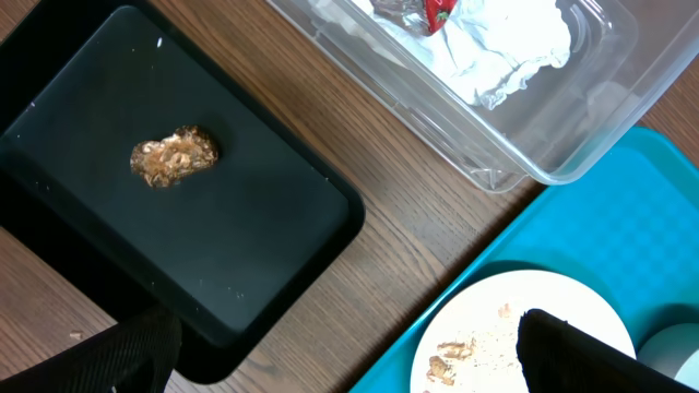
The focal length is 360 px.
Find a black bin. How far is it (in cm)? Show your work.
Position in the image: (251, 219)
Edges: (60, 272), (232, 80)
Apparent span = √((232 - 60)² + (272 - 80)²) = 258 px
True span ≈ 19.2 cm
Depth = focal length · true span / apparent span = 360 · 19.2 / 258 = 26.8 cm
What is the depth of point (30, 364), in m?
0.29
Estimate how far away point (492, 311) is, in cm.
29.7
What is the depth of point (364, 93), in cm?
29.8
